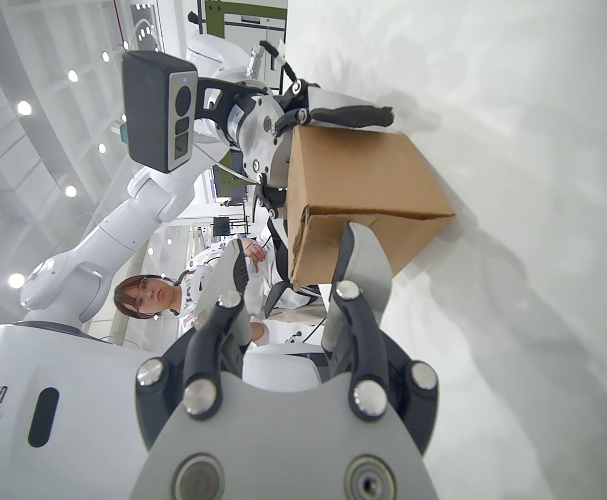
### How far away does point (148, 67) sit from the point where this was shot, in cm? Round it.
11 centimetres

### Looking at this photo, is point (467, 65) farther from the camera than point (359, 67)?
no

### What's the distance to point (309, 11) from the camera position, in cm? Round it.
30 centimetres

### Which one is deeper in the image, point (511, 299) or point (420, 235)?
point (420, 235)

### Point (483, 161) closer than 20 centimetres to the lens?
yes

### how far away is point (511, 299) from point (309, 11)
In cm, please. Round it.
41 centimetres

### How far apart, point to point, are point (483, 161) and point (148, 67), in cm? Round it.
18 centimetres

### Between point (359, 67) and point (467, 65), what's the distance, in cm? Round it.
12 centimetres

